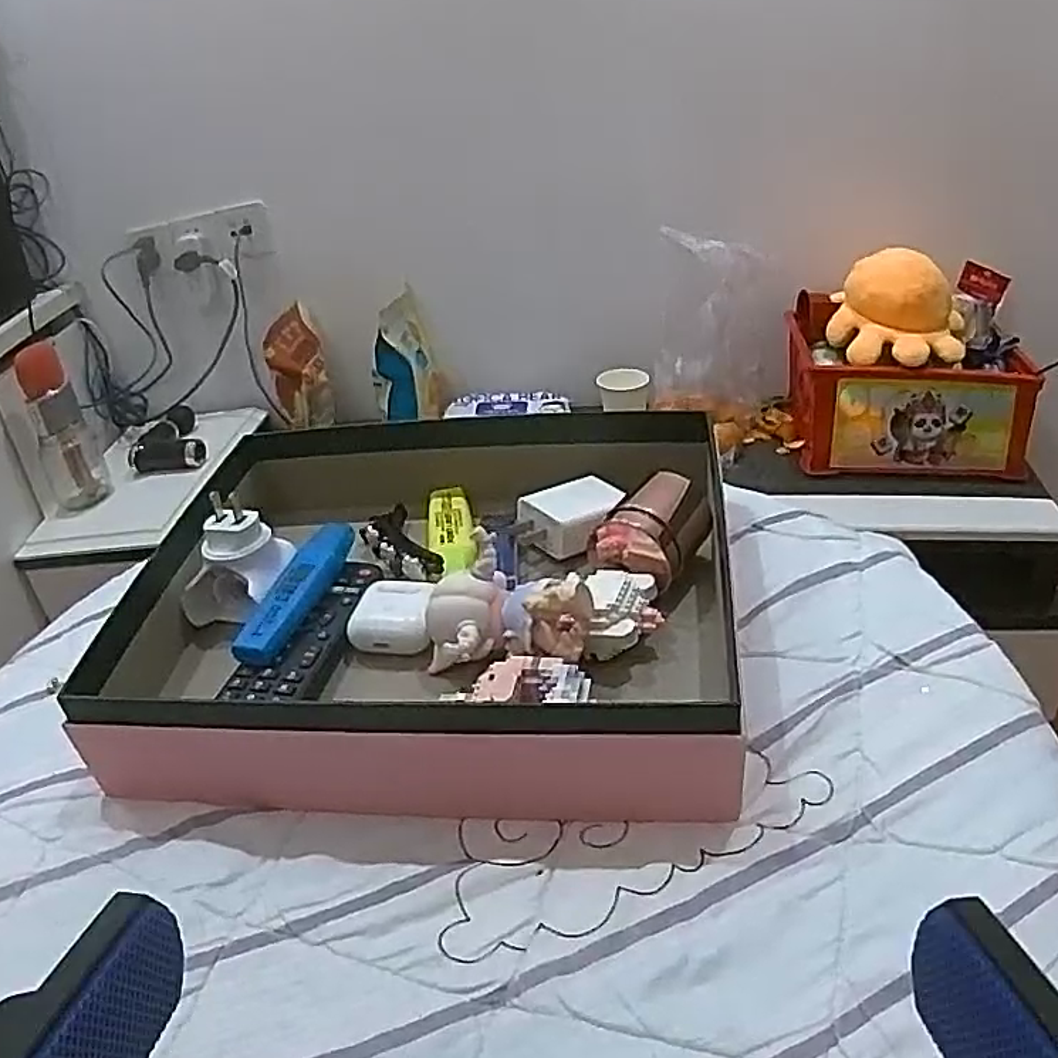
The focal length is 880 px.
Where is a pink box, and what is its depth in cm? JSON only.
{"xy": [656, 744], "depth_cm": 30.4}
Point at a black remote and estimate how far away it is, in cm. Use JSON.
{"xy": [301, 673], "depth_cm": 38.4}
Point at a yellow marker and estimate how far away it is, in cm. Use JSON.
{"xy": [452, 538], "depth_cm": 45.9}
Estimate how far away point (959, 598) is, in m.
1.067
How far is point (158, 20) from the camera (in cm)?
93.9
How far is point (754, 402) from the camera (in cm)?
122.7
